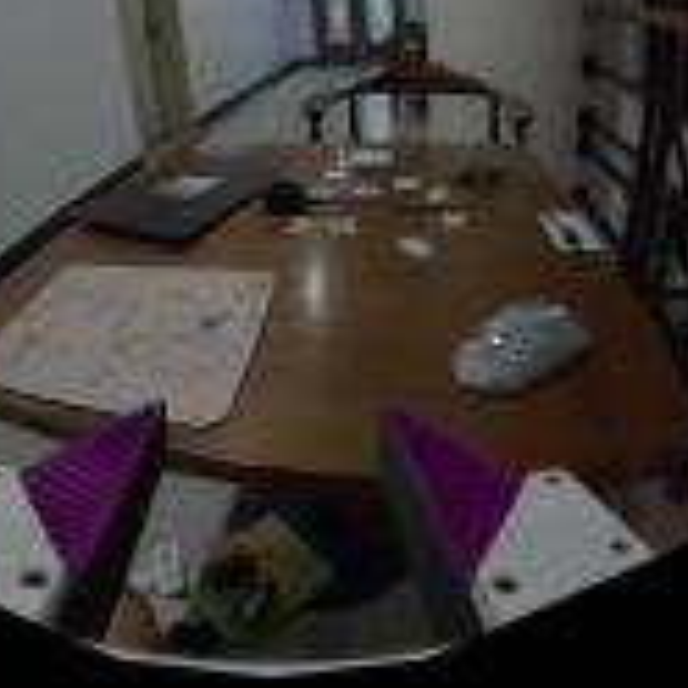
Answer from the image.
The surface at (380, 296) — depth? Use a full sentence.

The depth of the surface at (380, 296) is 18.3 in.

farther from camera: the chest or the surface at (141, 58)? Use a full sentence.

I can't see the chest here.

